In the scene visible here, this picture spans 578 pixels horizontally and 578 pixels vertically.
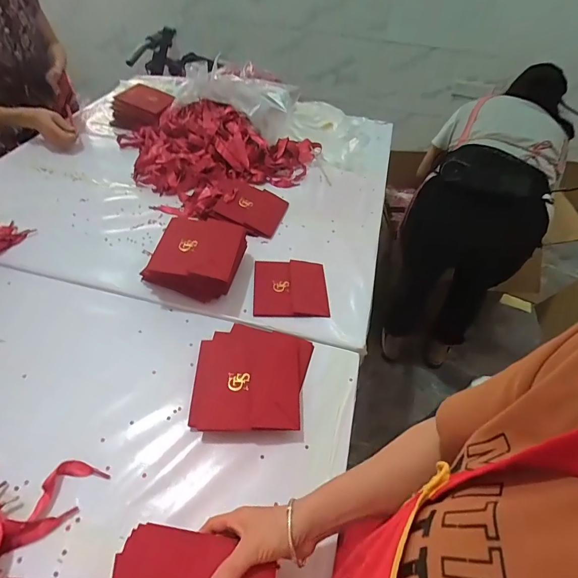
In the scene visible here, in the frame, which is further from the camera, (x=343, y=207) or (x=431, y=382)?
(x=431, y=382)

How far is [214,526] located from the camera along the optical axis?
0.397 meters

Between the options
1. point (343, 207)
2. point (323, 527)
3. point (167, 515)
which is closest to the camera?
point (323, 527)

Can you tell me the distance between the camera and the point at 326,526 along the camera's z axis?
1.200 ft

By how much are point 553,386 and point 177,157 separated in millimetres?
931

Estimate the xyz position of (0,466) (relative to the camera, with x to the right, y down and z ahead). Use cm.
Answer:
(-37.0, 22.8, 47.8)

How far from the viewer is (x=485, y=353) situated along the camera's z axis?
1.674 metres

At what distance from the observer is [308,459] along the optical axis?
513 mm

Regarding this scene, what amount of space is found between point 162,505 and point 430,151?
55.40 inches

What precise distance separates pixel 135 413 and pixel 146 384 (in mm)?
48

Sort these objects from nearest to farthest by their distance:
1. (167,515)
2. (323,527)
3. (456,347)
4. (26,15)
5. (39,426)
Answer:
(323,527), (167,515), (39,426), (26,15), (456,347)

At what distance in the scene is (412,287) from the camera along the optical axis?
145.8 centimetres

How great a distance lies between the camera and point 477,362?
169.6 cm

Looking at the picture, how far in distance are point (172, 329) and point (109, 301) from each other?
13.3 centimetres

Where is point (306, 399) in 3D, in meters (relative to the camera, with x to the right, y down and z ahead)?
(0.027, 0.172, 0.581)

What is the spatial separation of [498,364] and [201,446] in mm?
1593

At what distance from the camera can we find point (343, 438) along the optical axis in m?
0.544

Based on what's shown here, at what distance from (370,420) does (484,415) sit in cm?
153.7

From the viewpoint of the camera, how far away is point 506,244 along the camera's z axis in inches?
49.07

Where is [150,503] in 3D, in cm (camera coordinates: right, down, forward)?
(-17.2, 26.6, 46.2)

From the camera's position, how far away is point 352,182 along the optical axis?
103.0cm

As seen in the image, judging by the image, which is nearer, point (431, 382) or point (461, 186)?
point (461, 186)

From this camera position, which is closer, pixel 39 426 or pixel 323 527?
pixel 323 527
